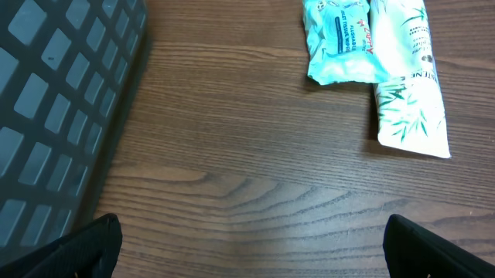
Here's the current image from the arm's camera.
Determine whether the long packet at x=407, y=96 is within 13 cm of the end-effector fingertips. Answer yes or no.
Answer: No.
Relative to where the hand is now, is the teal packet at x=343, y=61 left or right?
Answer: Right.
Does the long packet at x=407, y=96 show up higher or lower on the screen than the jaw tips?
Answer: Higher.
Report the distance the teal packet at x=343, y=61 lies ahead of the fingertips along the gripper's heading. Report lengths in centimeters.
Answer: 18.3 cm.
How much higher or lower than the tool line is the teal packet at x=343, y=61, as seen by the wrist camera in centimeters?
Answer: 3.3 cm up.
